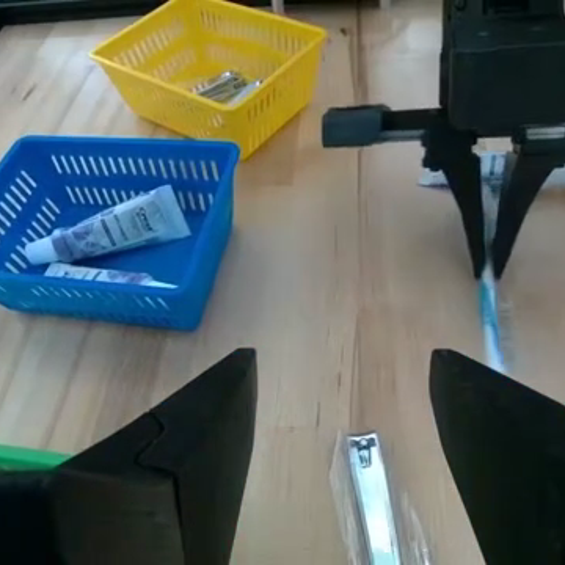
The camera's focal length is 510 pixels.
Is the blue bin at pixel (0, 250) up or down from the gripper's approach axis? Down.
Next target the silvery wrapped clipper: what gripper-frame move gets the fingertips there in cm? 2.0cm to the right, 10.8cm down, 8.8cm forward.
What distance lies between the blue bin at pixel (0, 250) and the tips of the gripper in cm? Roughly 28.3cm.
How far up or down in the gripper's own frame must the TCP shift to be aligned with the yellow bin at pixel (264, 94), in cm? 6.1cm up.
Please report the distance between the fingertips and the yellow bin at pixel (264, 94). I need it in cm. Roughly 28.5cm.
